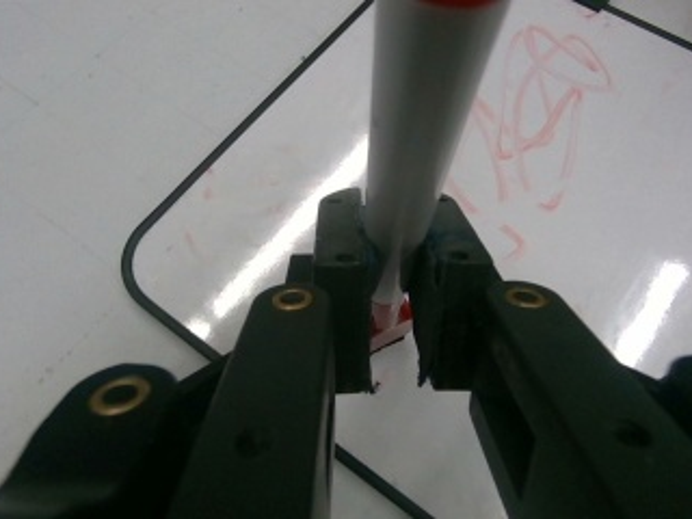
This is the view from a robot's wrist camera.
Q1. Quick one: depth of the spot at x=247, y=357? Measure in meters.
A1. approx. 0.063 m

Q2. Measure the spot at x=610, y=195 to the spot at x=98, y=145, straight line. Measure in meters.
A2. approx. 0.183 m

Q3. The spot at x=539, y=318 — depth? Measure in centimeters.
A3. approx. 7.0 cm

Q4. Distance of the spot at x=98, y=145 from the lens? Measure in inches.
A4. approx. 6.8 in

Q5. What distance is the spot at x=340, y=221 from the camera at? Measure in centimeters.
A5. approx. 9.6 cm

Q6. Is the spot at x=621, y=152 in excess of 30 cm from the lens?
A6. nope

